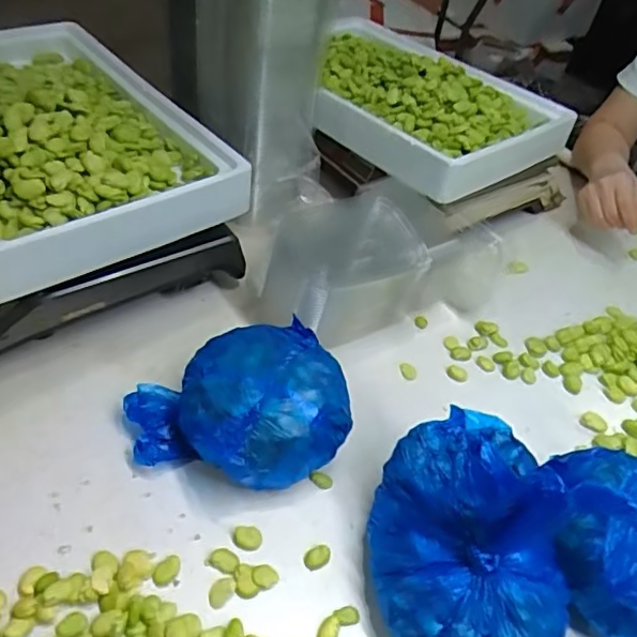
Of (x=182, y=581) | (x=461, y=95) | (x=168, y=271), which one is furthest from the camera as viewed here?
(x=461, y=95)

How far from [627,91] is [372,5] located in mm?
1638

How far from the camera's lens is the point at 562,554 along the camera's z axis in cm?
51.5

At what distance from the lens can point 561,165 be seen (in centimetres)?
108.8

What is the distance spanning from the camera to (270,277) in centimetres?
76.9

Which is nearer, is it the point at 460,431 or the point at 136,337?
the point at 460,431

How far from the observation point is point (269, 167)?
767mm

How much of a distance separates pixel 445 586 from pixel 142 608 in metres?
0.236

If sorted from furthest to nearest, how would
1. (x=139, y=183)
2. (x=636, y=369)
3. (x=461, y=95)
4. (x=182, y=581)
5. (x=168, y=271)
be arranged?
1. (x=461, y=95)
2. (x=636, y=369)
3. (x=168, y=271)
4. (x=139, y=183)
5. (x=182, y=581)

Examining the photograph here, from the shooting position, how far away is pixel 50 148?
58.1 cm

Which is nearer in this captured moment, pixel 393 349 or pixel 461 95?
pixel 393 349

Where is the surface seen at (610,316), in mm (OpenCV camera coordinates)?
(379, -5, 816)

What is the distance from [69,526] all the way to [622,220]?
784 mm

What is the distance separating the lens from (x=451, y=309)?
78.3 centimetres

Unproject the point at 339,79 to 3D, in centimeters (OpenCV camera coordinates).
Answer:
(3.1, -34.7, 85.4)

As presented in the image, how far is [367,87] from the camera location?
2.819ft

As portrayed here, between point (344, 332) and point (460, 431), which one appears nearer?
point (460, 431)

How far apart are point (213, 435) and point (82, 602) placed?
0.535 ft

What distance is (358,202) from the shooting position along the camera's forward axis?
71.6 cm

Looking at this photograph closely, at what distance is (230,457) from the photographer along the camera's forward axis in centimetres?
52.5

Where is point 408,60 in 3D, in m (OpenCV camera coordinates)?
(0.134, -0.386, 0.883)

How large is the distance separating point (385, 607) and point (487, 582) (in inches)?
3.16

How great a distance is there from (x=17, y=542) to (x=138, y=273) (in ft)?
0.907
